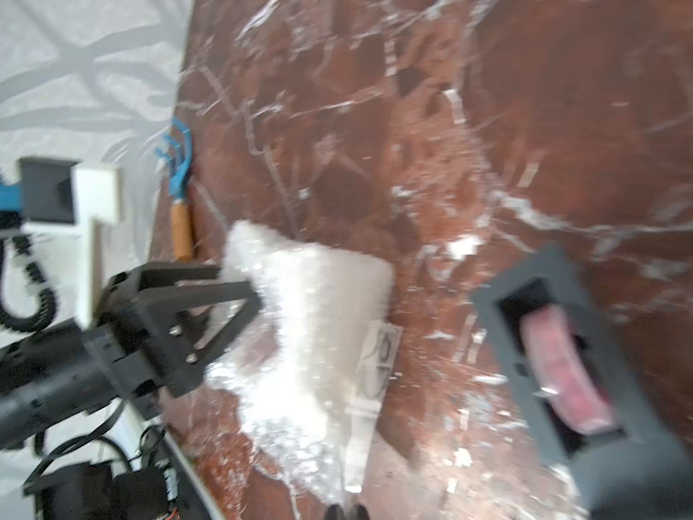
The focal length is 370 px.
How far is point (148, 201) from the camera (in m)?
0.653
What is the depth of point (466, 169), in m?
0.239
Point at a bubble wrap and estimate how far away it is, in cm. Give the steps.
Position in the image: (287, 365)
Edges: (266, 452), (314, 244)
Size in the image = √((314 - 266)² + (452 - 244)²) = 213 px
True size ≈ 12.1 cm
Distance from the camera = focal length × true size / size in the image = 370 × 12.1 / 213 = 21.0 cm
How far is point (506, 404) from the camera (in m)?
0.214
